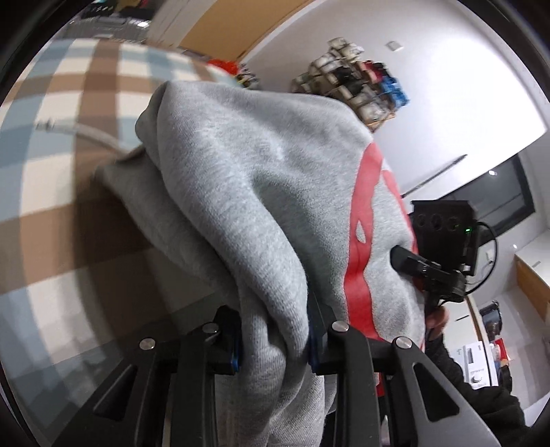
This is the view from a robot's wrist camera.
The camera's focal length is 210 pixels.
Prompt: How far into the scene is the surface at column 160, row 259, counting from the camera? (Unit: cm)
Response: Looks like 14.6 centimeters.

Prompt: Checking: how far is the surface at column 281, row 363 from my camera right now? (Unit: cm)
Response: It's about 7.6 centimeters away.

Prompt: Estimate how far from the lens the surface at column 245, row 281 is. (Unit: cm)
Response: 7.9 centimeters or so.

